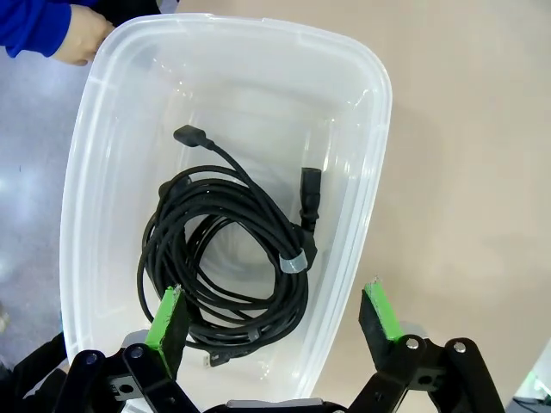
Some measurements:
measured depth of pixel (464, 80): 259 millimetres
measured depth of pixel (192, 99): 283 millimetres
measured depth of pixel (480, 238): 279 millimetres
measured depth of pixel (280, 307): 244 millimetres
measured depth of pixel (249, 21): 168 millimetres
